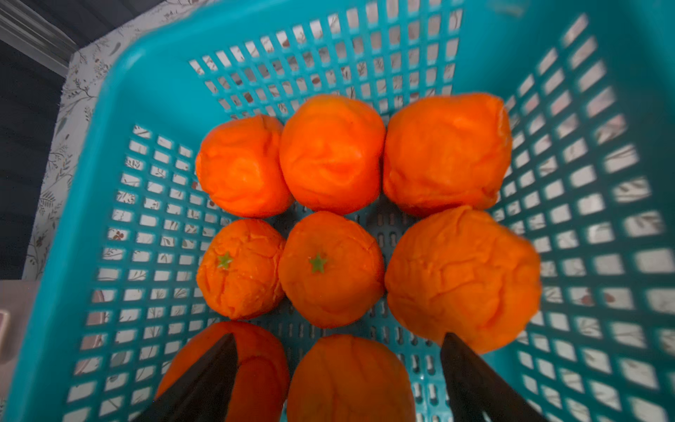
Question: How far would my fingertips travel in a straight line to get to the loose oranges at [330, 153]?
A) 86 millimeters B) 40 millimeters
Answer: A

Question: What lateral correction lines the TCP up with the teal basket at [146, 72]?
A) 115 millimeters right B) 115 millimeters left
Answer: B

Question: Distance from the jaw tips to the teal basket at [146, 72] along the approach axis?
A) 99 millimeters B) 163 millimeters
Answer: A

